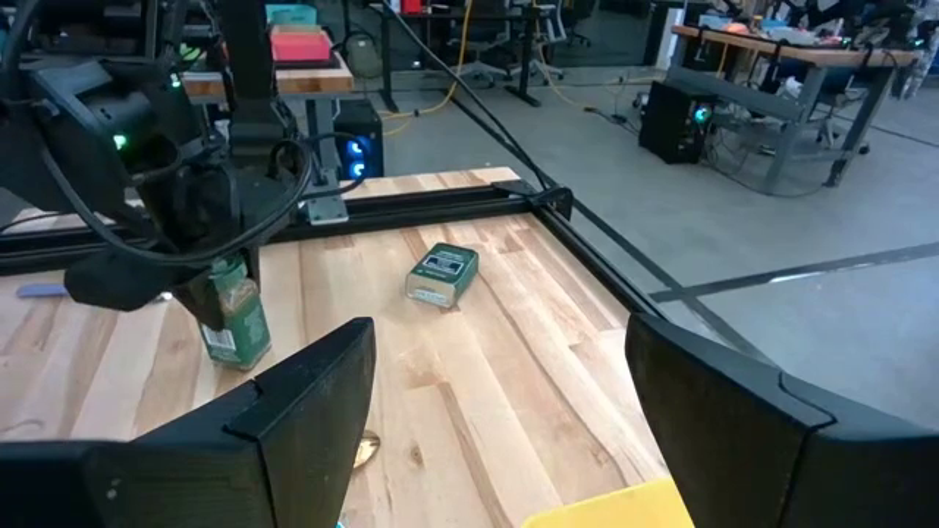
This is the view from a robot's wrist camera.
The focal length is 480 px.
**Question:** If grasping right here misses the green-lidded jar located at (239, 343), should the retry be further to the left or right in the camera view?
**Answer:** left

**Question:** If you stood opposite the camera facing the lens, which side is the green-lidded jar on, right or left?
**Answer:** right

